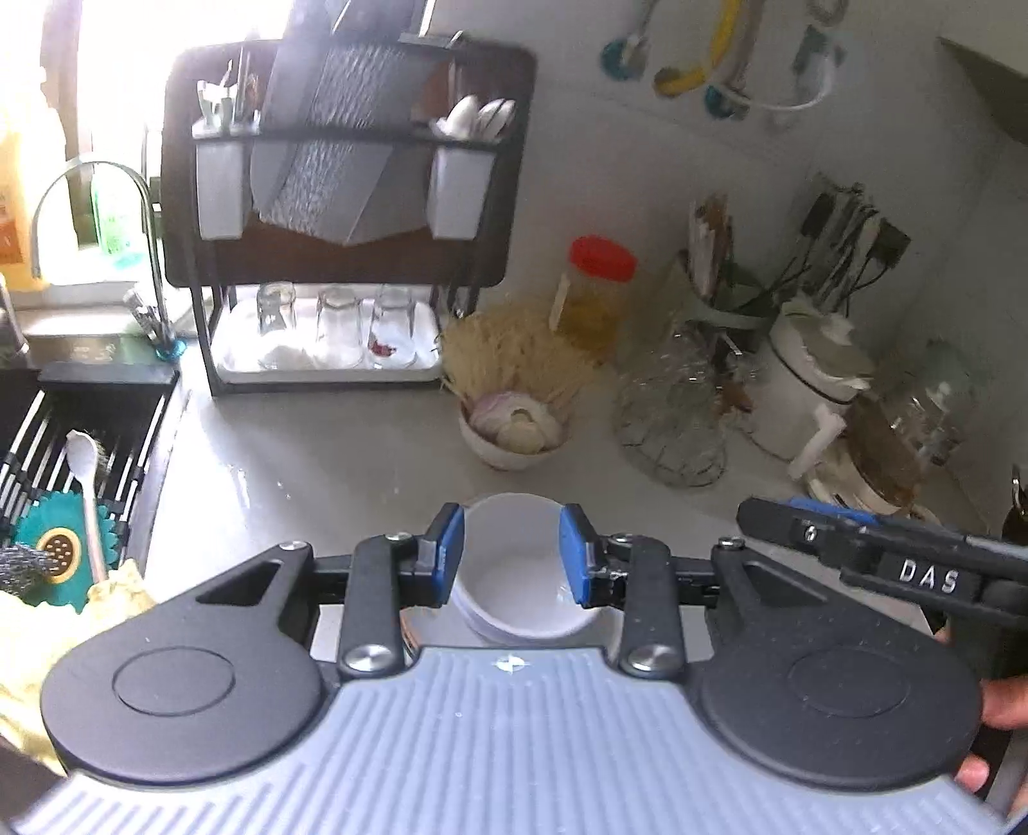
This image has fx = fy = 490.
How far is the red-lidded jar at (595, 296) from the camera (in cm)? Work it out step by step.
Actual size ≈ 9.4 cm
Edges: (559, 286), (627, 306)
Size in the image = sqrt((627 - 559)^2 + (306 - 286)^2) = 71 px
Depth = focal length * actual size / size in the image = 490 * 9.4 / 71 = 64.9 cm
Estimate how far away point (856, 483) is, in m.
0.576
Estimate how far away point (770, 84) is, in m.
0.496
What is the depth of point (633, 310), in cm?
65.2
